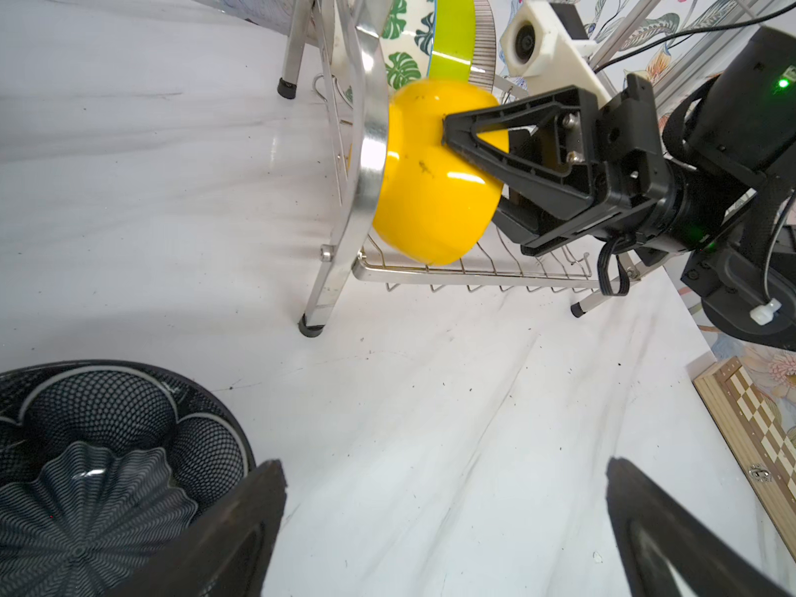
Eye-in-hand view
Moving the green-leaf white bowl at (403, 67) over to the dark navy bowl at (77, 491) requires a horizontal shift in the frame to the left.
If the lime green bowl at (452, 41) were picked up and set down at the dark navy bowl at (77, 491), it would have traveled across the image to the left.
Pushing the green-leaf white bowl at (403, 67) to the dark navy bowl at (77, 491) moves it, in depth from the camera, closer
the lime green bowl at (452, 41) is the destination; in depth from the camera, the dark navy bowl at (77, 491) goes farther
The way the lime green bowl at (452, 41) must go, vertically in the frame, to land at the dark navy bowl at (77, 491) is down.
